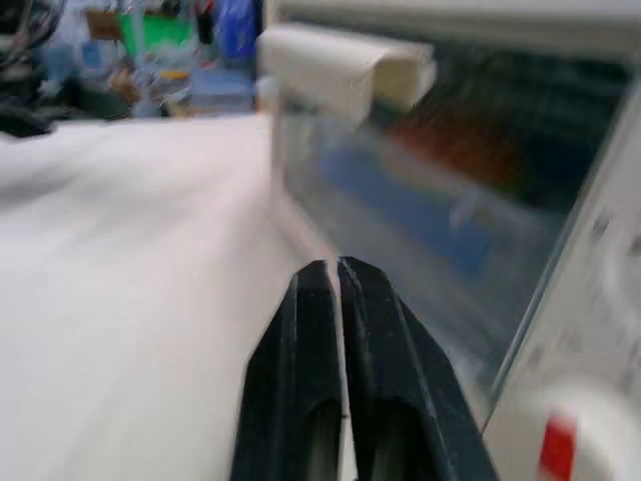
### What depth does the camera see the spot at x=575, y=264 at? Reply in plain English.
It's about 126 mm away.

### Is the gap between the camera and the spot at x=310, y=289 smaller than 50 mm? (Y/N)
N

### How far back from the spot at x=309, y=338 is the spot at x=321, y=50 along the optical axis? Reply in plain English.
129 mm.

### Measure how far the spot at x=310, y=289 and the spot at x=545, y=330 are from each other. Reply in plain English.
It comes to 106 mm.

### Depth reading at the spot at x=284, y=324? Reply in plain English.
The spot at x=284, y=324 sits about 68 mm away.

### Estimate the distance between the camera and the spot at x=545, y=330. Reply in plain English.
About 138 mm from the camera.

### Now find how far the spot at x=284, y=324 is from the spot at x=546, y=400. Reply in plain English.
Around 117 mm.

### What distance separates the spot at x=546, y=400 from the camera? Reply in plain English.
Close to 136 mm.

